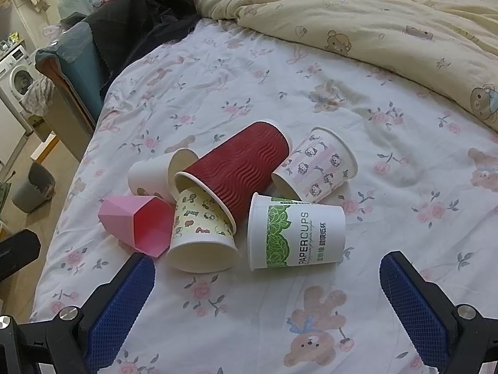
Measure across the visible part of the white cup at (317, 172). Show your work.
Real size ≈ 5.8 cm
Opposite edges: (294, 150), (335, 189)
Size in the image = √((335 - 294)² + (189 - 150)²) = 57 px
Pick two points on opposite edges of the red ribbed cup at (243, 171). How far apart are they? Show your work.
Real size ≈ 7.1 cm
Opposite edges: (214, 149), (266, 188)
Size in the image = √((266 - 214)² + (188 - 149)²) = 65 px
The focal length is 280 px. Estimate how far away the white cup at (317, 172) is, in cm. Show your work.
Depth = focal length × real size / size in the image = 280 × 5.8 / 57 = 28.5 cm
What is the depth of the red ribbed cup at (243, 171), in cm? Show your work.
Depth = focal length × real size / size in the image = 280 × 7.1 / 65 = 30.6 cm
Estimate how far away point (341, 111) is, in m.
0.395
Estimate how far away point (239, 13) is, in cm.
67.4
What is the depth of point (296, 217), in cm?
22.9
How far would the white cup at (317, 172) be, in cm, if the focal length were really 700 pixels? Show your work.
Depth = focal length × real size / size in the image = 700 × 5.8 / 57 = 71.2 cm
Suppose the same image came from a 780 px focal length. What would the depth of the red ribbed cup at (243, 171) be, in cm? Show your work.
Depth = focal length × real size / size in the image = 780 × 7.1 / 65 = 85.2 cm
